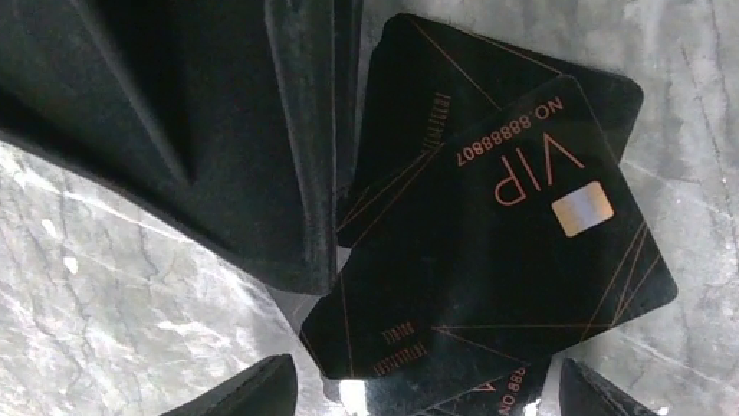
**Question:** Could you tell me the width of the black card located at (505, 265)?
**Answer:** 2.1 in

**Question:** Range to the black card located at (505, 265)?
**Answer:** 5.5 in

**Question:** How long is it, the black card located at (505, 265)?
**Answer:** 3.3 in

